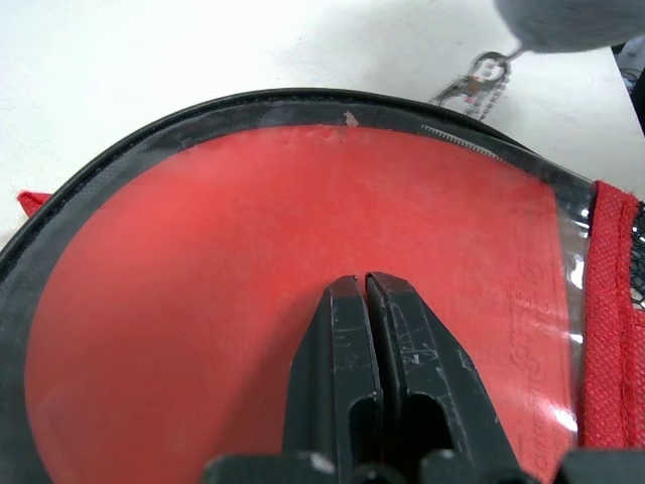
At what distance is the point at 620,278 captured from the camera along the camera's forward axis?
11.2cm

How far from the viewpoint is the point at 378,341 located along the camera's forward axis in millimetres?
72

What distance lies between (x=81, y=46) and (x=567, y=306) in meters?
0.23

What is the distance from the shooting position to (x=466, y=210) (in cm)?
12.8

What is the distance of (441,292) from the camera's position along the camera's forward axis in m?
0.11

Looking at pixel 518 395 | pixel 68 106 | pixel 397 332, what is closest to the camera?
pixel 397 332

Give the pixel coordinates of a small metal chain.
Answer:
(474, 83)

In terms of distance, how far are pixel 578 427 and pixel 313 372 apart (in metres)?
0.07

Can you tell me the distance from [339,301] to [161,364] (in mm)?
49

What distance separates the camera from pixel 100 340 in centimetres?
9.8

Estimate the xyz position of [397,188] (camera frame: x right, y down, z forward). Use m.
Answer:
(0.025, -0.018, 0.132)

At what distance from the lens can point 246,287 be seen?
109 millimetres

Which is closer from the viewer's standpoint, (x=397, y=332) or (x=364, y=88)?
(x=397, y=332)

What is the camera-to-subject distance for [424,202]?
5.08 inches

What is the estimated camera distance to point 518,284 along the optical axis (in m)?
0.11

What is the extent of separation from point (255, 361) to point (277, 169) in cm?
6.3

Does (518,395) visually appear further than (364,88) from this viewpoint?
No

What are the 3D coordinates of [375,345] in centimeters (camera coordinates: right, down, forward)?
(1.0, 1.9, 7.2)
